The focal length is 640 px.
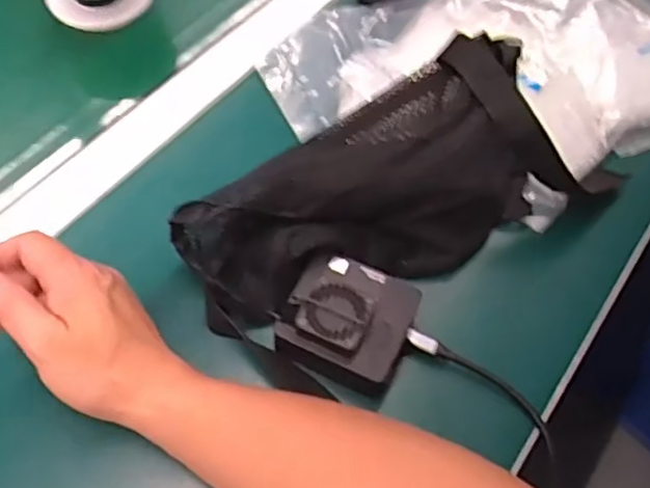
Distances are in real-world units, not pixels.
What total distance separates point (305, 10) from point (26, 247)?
0.349m

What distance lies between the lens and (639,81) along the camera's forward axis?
1.717 ft

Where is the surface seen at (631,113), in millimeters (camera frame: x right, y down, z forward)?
(244, -104, 512)

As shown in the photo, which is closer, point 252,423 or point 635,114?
point 252,423

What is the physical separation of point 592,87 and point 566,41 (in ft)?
0.192

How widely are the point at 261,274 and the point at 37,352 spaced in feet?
0.455

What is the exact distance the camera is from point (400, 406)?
1.368 ft

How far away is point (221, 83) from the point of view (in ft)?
1.768

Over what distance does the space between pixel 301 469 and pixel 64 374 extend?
0.448 feet

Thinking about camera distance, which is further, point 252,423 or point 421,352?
point 421,352

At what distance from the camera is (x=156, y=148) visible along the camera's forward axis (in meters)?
0.507

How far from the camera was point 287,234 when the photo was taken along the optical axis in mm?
418

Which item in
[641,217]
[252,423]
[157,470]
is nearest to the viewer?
[252,423]

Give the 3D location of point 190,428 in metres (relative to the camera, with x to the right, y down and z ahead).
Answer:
(-0.071, 0.098, 0.341)

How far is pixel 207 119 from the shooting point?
0.526 m

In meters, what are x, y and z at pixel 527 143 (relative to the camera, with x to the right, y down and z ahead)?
(0.137, -0.067, 0.433)

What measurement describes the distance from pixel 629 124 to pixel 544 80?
76 mm

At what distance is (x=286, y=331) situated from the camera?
1.320 ft

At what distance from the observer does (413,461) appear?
326mm

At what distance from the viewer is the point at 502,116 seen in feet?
1.390

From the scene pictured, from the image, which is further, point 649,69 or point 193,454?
point 649,69

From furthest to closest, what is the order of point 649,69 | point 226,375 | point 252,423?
1. point 649,69
2. point 226,375
3. point 252,423

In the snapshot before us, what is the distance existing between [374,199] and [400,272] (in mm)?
66
